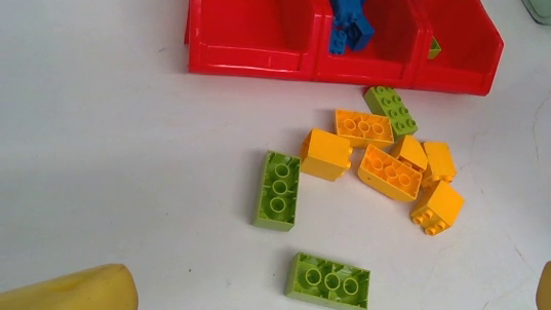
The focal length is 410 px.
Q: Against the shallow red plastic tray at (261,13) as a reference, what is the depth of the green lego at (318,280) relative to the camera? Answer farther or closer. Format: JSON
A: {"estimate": "closer"}
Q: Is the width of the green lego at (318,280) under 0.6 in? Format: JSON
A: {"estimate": false}
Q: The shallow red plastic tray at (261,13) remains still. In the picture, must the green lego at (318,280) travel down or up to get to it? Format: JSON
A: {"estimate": "up"}
